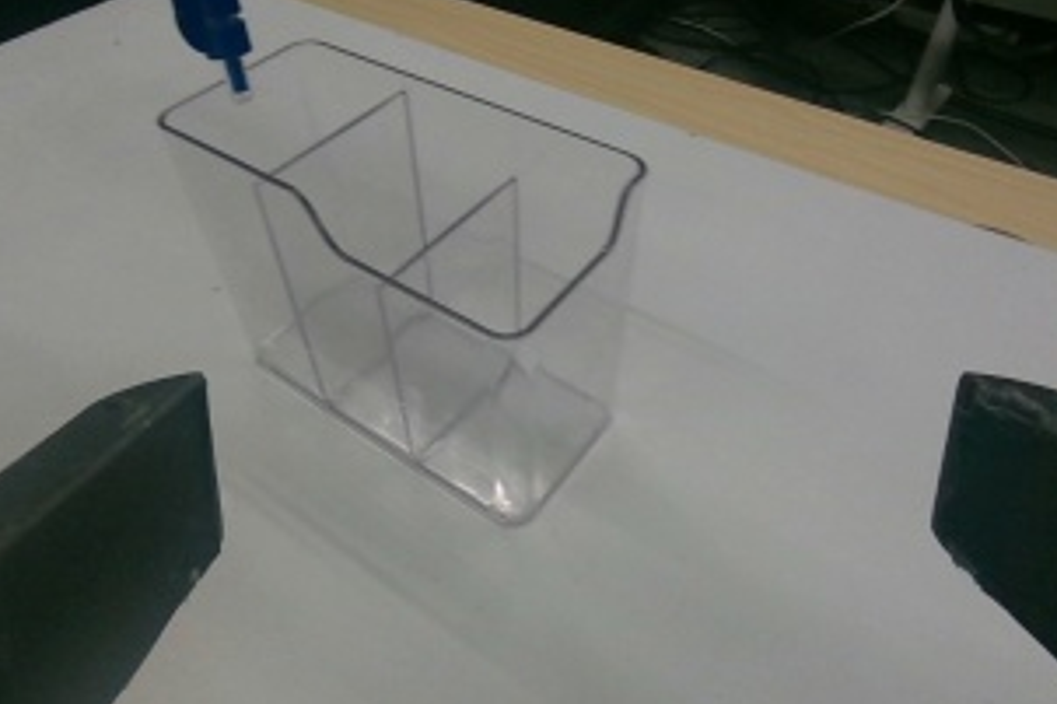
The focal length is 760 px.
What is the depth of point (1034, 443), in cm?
7.3
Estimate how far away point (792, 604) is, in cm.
21.6
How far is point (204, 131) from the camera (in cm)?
22.4
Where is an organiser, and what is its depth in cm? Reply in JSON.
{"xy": [418, 218], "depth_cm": 25.6}
